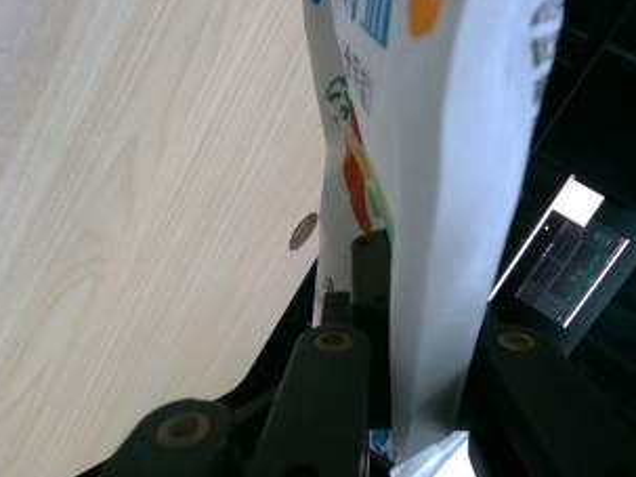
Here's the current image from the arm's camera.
**Question:** Can you see the pouch? Return a boolean.
**Answer:** True

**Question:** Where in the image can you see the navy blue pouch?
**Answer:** No navy blue pouch in this image.

**Question:** Where along the depth axis is the surface at [336, 461], counting from the camera? Report lengths in centimeters.
**Answer:** 5.1

**Question:** From the camera, how far is the surface at [200, 120]? Report lengths in centimeters.
**Answer:** 27.9

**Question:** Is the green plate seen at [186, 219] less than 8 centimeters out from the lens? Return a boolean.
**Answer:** Not in this picture.

